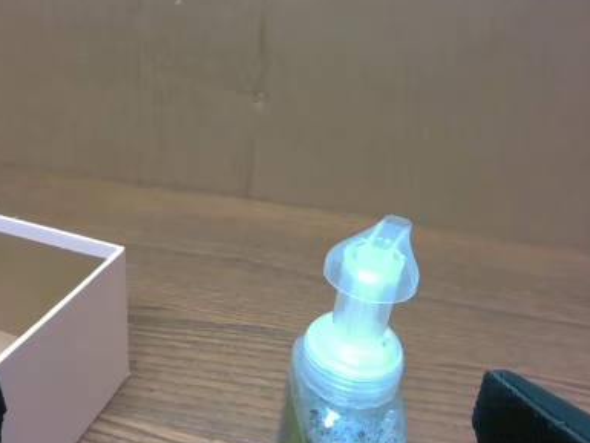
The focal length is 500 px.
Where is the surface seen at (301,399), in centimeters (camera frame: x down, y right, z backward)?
(7.2, 0.2, -20.3)

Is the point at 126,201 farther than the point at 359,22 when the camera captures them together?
Yes

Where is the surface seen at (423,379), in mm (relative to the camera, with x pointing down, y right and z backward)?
(116, 93, -382)

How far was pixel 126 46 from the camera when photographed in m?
0.560

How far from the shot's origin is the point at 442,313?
1.515ft

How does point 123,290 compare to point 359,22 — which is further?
point 359,22

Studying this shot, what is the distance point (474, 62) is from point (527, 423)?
1.700ft

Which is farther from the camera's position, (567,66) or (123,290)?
(567,66)

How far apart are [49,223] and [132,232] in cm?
9.3

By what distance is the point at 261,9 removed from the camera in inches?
20.96

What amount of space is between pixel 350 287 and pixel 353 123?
40.9 cm

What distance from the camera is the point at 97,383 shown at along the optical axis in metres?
0.292

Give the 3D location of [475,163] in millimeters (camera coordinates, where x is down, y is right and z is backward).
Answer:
(-66, 200, -586)

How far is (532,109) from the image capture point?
0.556 metres

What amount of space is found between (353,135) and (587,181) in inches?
10.12

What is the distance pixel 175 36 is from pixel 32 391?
438mm

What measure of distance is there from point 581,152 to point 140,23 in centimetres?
50.4

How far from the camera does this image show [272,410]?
0.332 m

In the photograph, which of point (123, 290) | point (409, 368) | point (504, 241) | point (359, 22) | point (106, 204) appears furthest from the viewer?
point (504, 241)

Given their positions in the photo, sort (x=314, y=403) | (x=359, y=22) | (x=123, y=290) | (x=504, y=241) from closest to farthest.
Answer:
1. (x=314, y=403)
2. (x=123, y=290)
3. (x=359, y=22)
4. (x=504, y=241)

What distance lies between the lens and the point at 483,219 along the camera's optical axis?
24.20 inches

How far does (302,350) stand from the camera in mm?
213

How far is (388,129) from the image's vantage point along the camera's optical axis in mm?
578
